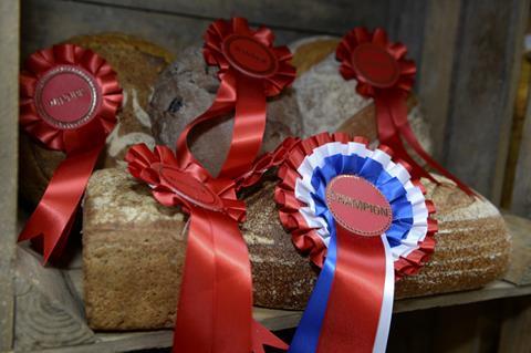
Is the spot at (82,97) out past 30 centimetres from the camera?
Yes
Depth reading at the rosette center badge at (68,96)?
Roughly 65.3 centimetres.
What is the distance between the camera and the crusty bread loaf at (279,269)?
Maybe 57.3 centimetres.
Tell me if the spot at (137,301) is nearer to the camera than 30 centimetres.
No
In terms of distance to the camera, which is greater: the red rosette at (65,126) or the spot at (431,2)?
The spot at (431,2) is more distant.
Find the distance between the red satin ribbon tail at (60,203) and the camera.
The red satin ribbon tail at (60,203) sits about 59.6 centimetres away.
